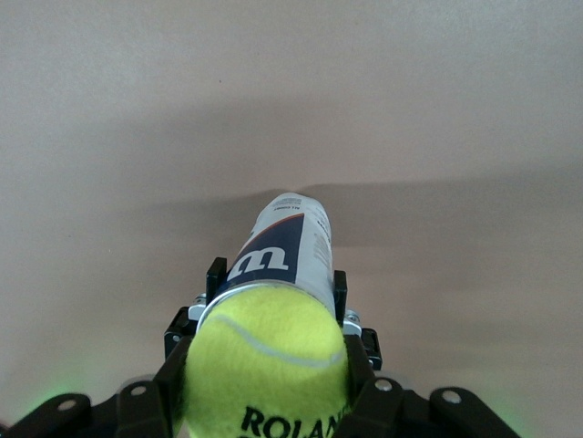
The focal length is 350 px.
Which is nearer in depth, the ball at 265,369 or the spot at 506,184? Answer: the ball at 265,369
Is the spot at 352,342 nearer the camera than the spot at 496,360, or is it the reverse? Answer: the spot at 352,342
Compare the spot at 195,254 with the spot at 190,38: which one is closer to the camera? Answer: the spot at 190,38
